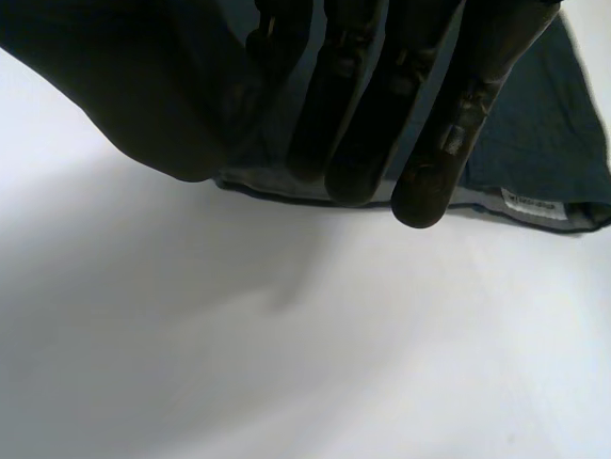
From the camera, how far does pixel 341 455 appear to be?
190mm

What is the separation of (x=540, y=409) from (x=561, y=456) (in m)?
0.03

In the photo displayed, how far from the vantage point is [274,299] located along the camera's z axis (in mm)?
197

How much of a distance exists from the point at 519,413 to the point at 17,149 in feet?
0.96

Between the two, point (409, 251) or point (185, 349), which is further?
point (409, 251)

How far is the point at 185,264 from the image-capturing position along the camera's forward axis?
182 millimetres

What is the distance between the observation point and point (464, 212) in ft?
0.93

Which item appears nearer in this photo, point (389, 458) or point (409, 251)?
point (389, 458)

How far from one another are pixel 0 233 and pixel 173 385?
0.288ft

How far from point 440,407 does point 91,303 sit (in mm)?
179

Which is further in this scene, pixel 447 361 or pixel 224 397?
pixel 447 361

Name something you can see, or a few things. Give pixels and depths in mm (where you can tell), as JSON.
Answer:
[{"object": "shorts", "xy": [531, 143]}, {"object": "waistband", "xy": [535, 206], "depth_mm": 303}]

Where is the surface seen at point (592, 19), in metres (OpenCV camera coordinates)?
(0.362, -0.264, 0.528)

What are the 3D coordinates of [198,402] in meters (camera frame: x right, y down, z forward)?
(-0.043, 0.070, 0.169)

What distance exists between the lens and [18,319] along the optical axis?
0.488 ft

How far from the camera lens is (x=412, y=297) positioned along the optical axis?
0.24m

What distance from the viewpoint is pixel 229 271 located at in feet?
0.63

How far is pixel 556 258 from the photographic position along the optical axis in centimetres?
31.8
